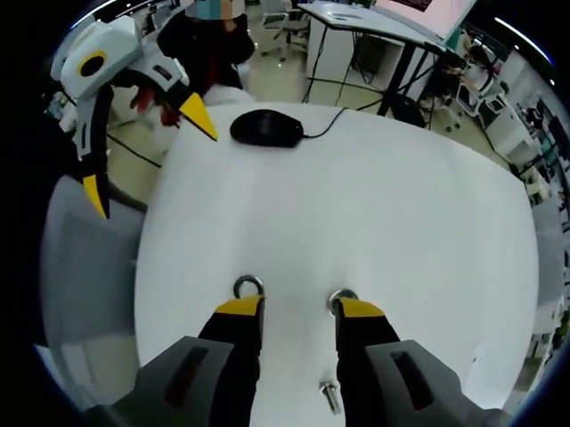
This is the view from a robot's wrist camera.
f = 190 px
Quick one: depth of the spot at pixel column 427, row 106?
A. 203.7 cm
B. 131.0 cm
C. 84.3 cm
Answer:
B
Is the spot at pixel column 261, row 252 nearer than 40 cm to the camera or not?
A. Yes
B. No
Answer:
A
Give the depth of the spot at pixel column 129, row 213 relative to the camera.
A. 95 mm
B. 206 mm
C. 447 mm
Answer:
B
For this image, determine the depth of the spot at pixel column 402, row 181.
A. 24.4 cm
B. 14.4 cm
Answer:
A
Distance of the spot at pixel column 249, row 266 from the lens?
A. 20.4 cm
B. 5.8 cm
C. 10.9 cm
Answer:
A
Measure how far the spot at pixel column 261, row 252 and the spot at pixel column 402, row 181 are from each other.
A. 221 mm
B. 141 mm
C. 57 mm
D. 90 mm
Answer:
A
